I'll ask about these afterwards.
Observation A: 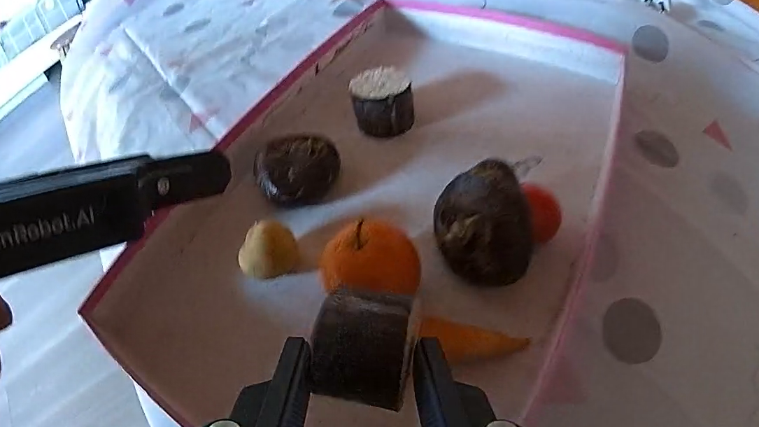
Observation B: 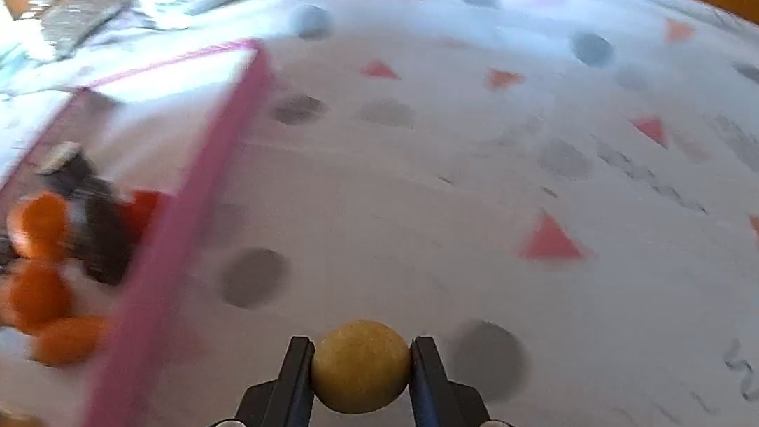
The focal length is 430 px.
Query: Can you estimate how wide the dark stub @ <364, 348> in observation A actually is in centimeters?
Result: Best guess: 2.7 centimeters.
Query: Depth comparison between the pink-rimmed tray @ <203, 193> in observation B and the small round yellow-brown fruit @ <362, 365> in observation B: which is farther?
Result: The pink-rimmed tray is the more distant one.
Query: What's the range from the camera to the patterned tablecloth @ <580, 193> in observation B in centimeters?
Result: About 18.7 centimeters.
